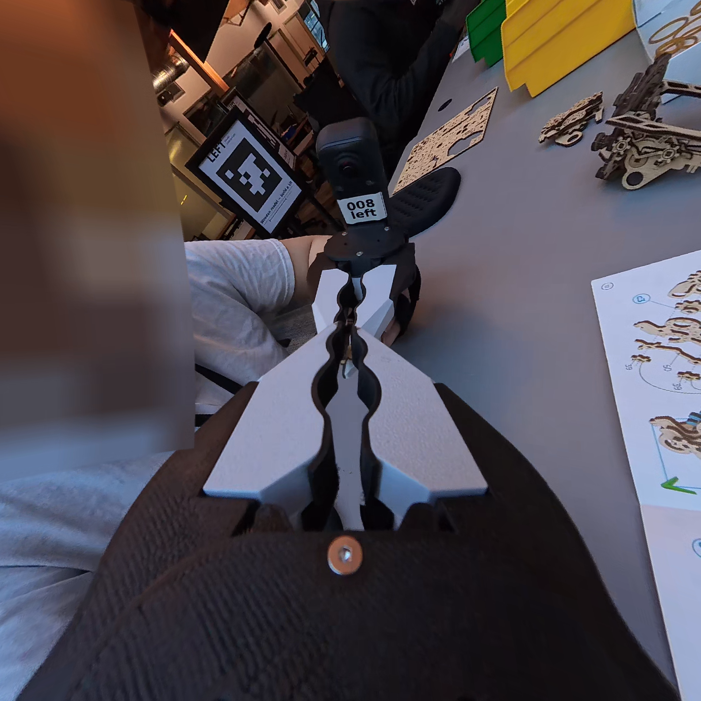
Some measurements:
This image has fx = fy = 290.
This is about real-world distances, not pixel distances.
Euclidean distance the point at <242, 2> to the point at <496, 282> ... 7312 mm
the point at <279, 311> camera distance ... 546 mm
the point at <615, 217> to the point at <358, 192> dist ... 205 mm
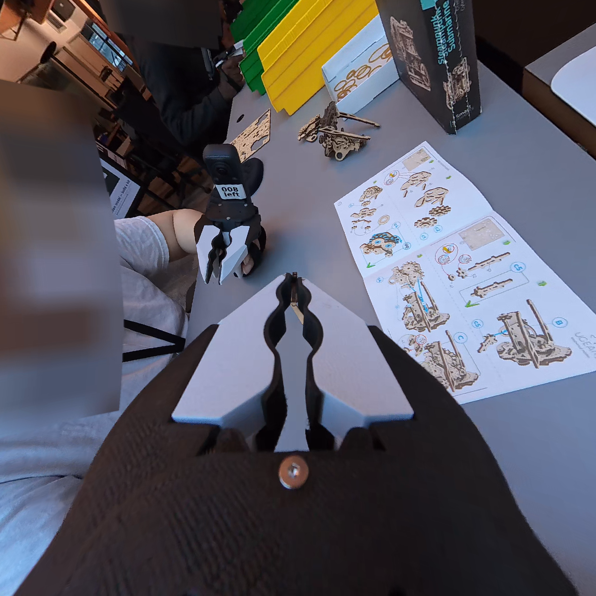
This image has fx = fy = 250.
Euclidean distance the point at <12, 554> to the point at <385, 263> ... 436 mm
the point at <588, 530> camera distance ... 144 mm
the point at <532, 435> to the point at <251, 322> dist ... 212 mm
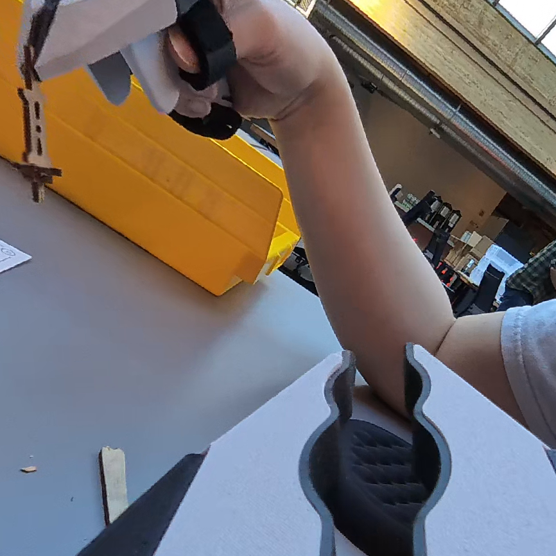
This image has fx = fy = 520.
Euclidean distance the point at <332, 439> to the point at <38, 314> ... 224 mm
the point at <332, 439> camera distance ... 98 mm
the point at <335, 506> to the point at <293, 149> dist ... 240 mm
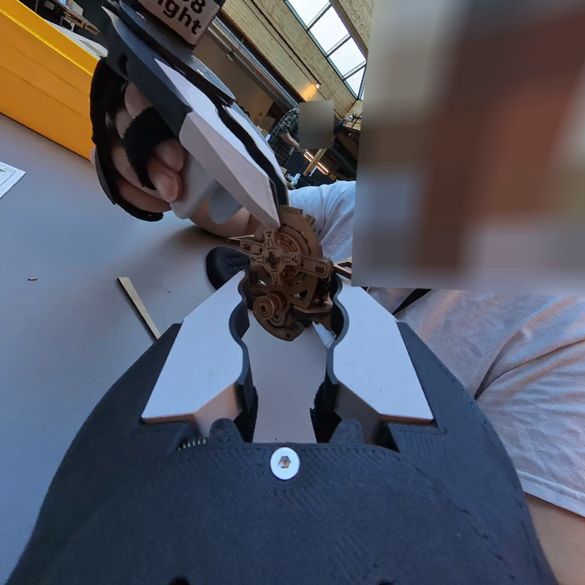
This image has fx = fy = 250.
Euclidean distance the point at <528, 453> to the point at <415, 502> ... 273 mm
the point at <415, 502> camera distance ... 45 mm
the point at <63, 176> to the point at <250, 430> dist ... 349 mm
